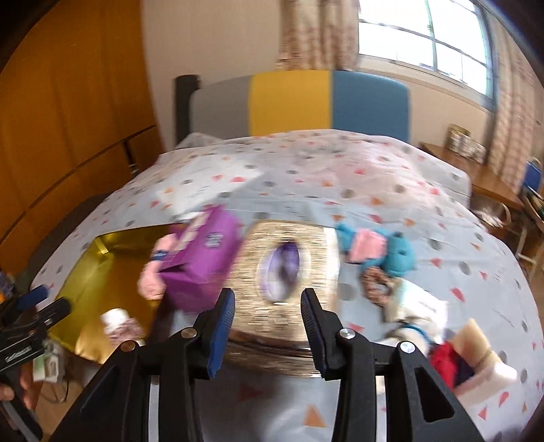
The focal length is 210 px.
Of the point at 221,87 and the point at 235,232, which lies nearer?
the point at 235,232

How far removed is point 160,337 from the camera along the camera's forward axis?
226 mm

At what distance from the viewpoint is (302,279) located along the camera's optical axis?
19.6 centimetres

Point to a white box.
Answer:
[490, 367]

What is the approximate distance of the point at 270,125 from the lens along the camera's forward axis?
88.3 cm

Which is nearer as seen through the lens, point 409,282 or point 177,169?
point 409,282

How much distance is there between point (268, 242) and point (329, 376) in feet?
0.60

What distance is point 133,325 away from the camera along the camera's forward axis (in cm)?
22.1

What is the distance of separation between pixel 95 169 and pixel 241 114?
91.0 centimetres

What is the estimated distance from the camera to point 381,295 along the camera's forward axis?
270 millimetres

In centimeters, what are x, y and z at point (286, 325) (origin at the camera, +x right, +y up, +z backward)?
(1.6, -7.3, -16.3)

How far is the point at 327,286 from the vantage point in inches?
7.44

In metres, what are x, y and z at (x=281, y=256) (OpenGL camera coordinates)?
(0.015, -0.020, -0.221)

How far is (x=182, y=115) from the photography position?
1048mm

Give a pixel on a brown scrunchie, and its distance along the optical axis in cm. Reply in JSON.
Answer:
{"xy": [376, 284], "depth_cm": 29.4}

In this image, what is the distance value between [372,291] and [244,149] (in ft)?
2.34

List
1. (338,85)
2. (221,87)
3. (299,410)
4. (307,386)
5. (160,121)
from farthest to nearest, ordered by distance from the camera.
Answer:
(160,121), (221,87), (338,85), (307,386), (299,410)

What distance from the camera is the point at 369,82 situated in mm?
655

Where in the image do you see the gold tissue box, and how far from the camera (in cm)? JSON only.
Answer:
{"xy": [282, 272], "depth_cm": 20.6}

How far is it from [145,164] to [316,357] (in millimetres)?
1595
